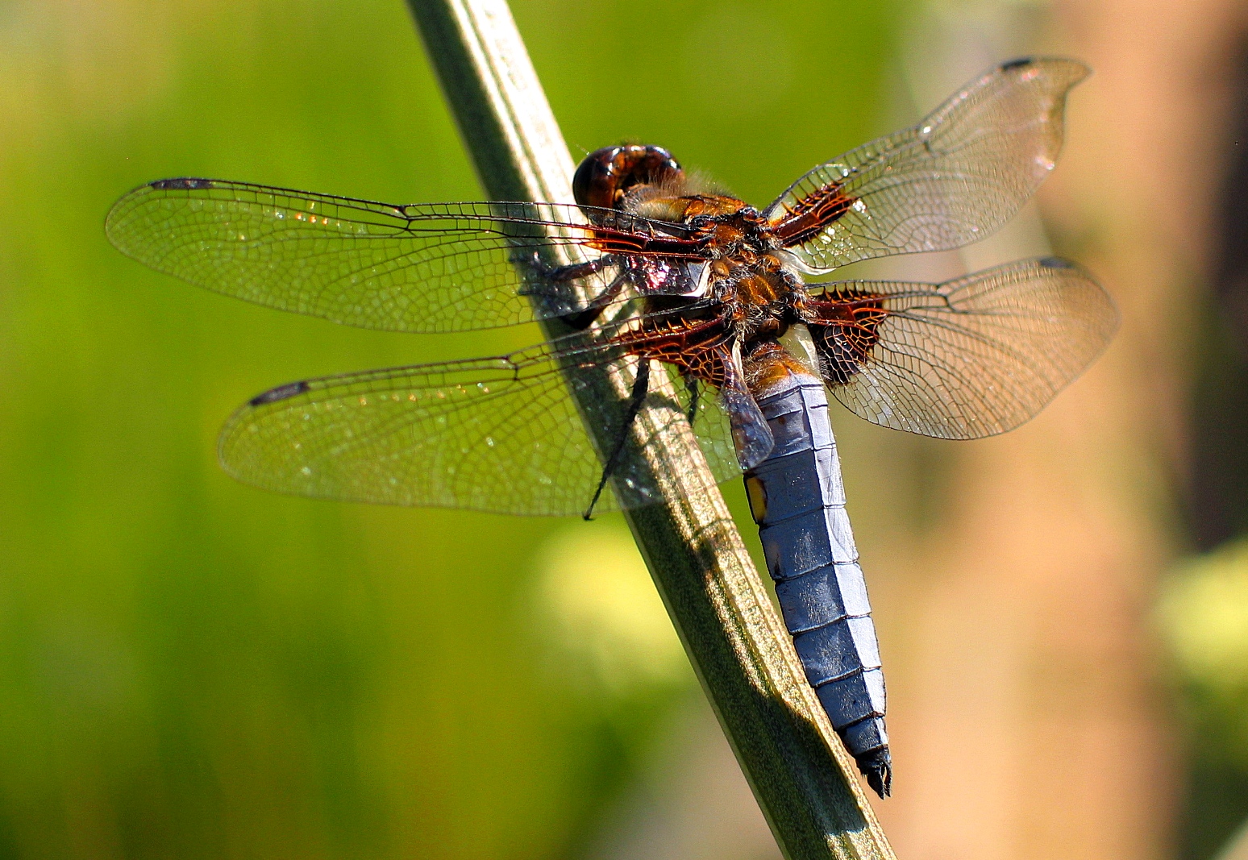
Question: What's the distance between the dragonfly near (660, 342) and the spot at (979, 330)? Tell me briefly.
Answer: Best guess: 2.1 centimeters.

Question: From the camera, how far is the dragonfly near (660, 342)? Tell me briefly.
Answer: 6.8 centimeters or so.

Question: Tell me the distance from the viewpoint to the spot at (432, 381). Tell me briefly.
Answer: The spot at (432, 381) sits about 6.4 centimeters away.

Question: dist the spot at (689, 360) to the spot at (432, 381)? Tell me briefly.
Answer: Approximately 1.5 centimeters.

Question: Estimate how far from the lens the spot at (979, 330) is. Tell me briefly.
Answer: Roughly 7.3 centimeters from the viewpoint.

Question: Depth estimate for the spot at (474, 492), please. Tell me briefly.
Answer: The camera is 6.3 centimeters from the spot at (474, 492).

